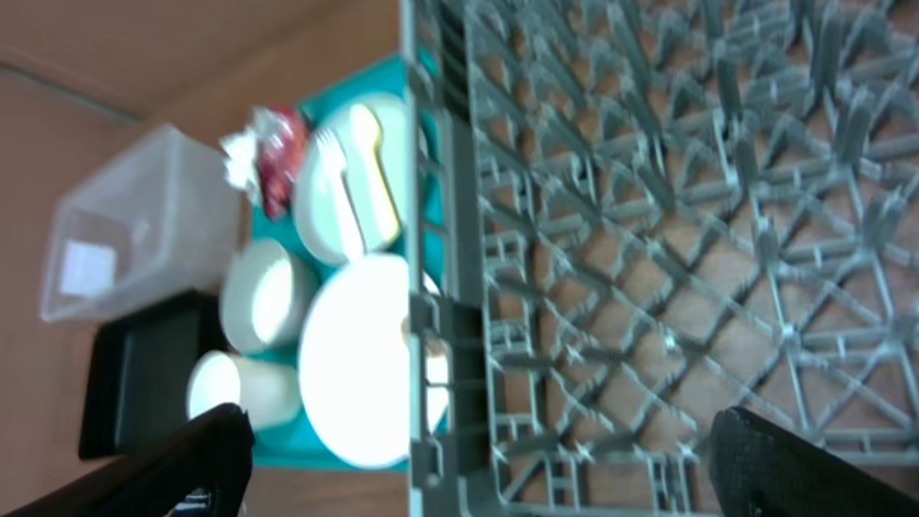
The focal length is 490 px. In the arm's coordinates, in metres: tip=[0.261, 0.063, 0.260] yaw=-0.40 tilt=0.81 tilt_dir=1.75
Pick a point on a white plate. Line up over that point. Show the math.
White plate: at (354, 354)
Spot straight below the gripper: (683, 384)
Offset right in the picture ≈ -0.302 m
Offset up in the picture ≈ 0.022 m
Picture right, in the arm's axes = (cos(yaw), sin(yaw)) = (cos(-0.40), sin(-0.40)) = (0.921, -0.389)
Picture up, in the arm's axes = (-sin(yaw), cos(yaw)) = (0.389, 0.921)
Move = offset right * picture right + offset up * picture up = -0.302 * (0.921, -0.389) + 0.022 * (0.389, 0.921) = (-0.270, 0.138) m
Goal = tip + move = (0.261, 0.063) + (-0.270, 0.138) = (-0.009, 0.201) m
Distance to move = sqrt((-0.270)^2 + 0.138^2) = 0.303 m
Already lined up (within 0.02 m)? 0.303 >= 0.02, so no
